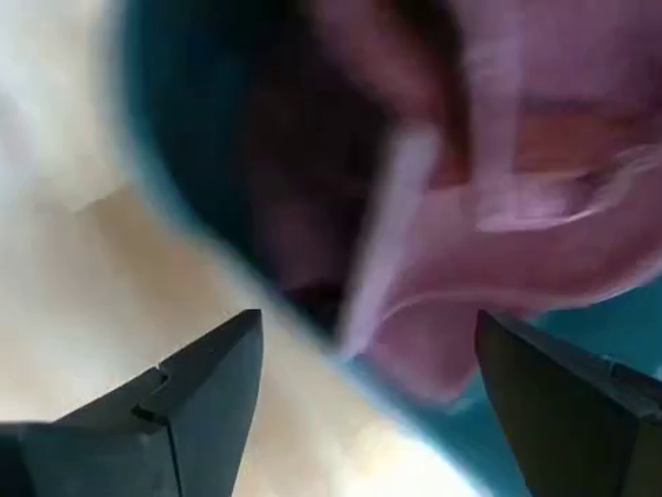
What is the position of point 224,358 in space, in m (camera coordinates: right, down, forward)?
(-0.018, 0.019, 0.076)

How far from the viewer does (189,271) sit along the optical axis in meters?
0.199

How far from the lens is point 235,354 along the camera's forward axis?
81mm

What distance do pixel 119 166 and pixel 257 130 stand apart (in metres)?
0.059

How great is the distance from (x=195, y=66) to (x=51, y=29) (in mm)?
54

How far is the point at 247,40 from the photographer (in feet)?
0.610

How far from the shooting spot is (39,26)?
0.168m

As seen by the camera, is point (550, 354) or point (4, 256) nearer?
point (550, 354)

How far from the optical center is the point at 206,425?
69mm

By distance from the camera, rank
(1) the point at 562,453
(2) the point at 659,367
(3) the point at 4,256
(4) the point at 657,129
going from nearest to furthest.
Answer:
(1) the point at 562,453 < (4) the point at 657,129 < (3) the point at 4,256 < (2) the point at 659,367

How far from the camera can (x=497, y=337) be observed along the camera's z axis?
0.309 feet

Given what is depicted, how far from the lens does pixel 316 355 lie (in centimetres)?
22.9

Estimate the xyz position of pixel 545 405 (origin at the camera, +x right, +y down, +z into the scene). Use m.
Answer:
(0.038, 0.027, 0.078)

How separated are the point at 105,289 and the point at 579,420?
0.583 feet

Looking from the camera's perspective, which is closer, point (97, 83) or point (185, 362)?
point (185, 362)

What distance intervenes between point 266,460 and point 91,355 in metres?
0.098

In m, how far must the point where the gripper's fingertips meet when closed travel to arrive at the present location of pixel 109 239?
0.130

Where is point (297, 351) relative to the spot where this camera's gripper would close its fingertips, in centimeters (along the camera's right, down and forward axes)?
(-2.8, 3.3, 11.5)

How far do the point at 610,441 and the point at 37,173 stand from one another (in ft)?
0.648

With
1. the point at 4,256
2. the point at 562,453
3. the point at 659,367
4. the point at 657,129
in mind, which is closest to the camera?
the point at 562,453

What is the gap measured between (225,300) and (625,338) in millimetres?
222

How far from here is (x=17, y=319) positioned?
175mm

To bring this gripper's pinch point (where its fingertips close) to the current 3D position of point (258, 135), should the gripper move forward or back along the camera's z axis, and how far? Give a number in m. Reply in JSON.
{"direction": "forward", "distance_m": 0.083}

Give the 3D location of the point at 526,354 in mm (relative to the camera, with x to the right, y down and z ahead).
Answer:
(37, 20, 84)

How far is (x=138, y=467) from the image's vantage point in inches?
1.97

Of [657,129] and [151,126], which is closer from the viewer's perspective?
[657,129]

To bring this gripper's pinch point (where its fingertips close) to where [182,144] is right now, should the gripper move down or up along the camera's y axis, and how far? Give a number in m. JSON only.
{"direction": "up", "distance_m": 0.062}
